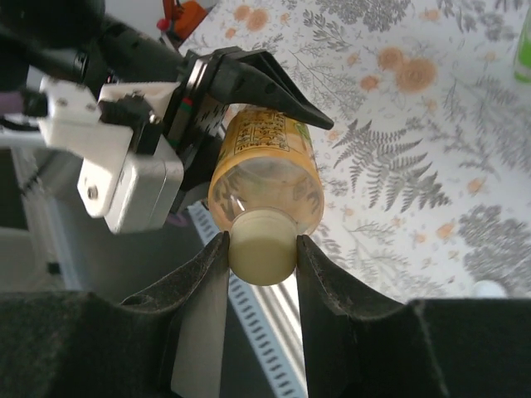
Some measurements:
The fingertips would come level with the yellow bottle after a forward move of 0.036 m.
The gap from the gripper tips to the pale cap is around 0.013 m.
